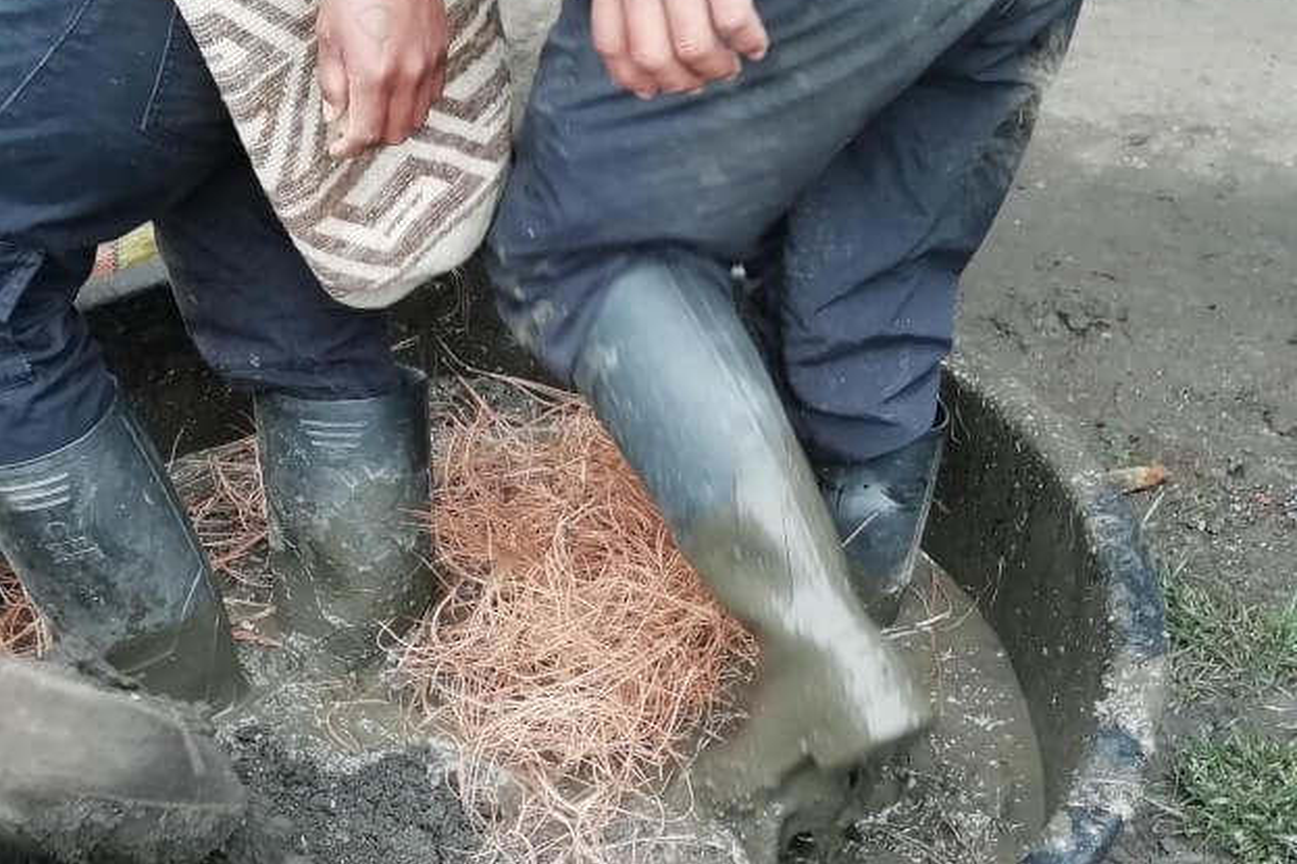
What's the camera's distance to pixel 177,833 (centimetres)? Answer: 169.7 centimetres.
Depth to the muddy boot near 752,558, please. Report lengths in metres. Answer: 1.631 metres.
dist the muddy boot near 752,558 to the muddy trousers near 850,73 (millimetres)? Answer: 281 millimetres.
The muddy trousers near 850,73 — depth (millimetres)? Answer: 1586 millimetres.
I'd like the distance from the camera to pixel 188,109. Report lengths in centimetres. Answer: 169.8 centimetres.
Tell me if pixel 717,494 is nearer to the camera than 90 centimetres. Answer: No.
